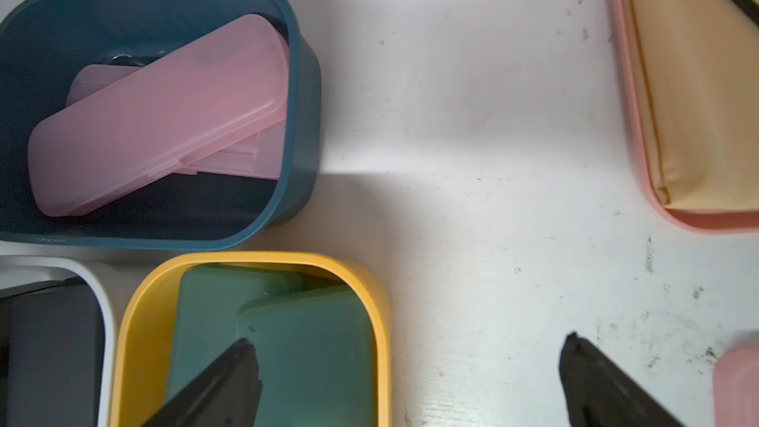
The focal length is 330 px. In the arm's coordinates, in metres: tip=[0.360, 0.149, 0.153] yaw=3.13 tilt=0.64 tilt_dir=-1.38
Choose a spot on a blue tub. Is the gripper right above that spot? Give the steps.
Blue tub: pixel (65, 30)
Spot straight below the gripper: (439, 278)
Error right in the image: about -0.289 m
Error up in the image: about 0.173 m
Image right, in the arm's axes = (cos(yaw), sin(yaw)) = (cos(3.13), sin(3.13)) = (-1.000, 0.012)
Image up, in the arm's axes = (-sin(yaw), cos(yaw)) = (-0.012, -1.000)
Move = error right * image right + error up * image up = -0.289 * (-1.000, 0.012) + 0.173 * (-0.012, -1.000) = (0.287, -0.176) m
Target = tip + move = (0.360, 0.149) + (0.287, -0.176) = (0.647, -0.027) m
Length of the move = sqrt(0.287^2 + (-0.176)^2) = 0.337 m
Lined up (within 0.02 m)? 0.337 >= 0.02, so no
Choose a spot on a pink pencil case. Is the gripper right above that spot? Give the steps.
Pink pencil case: pixel (111, 142)
Spot straight below the gripper: (439, 278)
Error right in the image: about -0.239 m
Error up in the image: about 0.088 m
Image right, in the arm's axes = (cos(yaw), sin(yaw)) = (cos(3.13), sin(3.13)) = (-1.000, 0.012)
Image up, in the arm's axes = (-sin(yaw), cos(yaw)) = (-0.012, -1.000)
Move = error right * image right + error up * image up = -0.239 * (-1.000, 0.012) + 0.088 * (-0.012, -1.000) = (0.238, -0.091) m
Target = tip + move = (0.360, 0.149) + (0.238, -0.091) = (0.598, 0.058) m
Length of the move = sqrt(0.238^2 + (-0.091)^2) = 0.255 m
Lined up (within 0.02 m)? 0.255 >= 0.02, so no
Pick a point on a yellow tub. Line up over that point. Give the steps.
Yellow tub: pixel (144, 344)
Spot straight below the gripper: (439, 278)
Error right in the image: about -0.176 m
Error up in the image: about -0.034 m
Image right, in the arm's axes = (cos(yaw), sin(yaw)) = (cos(3.13), sin(3.13)) = (-1.000, 0.012)
Image up, in the arm's axes = (-sin(yaw), cos(yaw)) = (-0.012, -1.000)
Move = error right * image right + error up * image up = -0.176 * (-1.000, 0.012) + (-0.034) * (-0.012, -1.000) = (0.176, 0.032) m
Target = tip + move = (0.360, 0.149) + (0.176, 0.032) = (0.536, 0.181) m
Length of the move = sqrt(0.176^2 + 0.032^2) = 0.179 m
Lined up to begin with (within 0.02 m)? 0.179 >= 0.02, so no
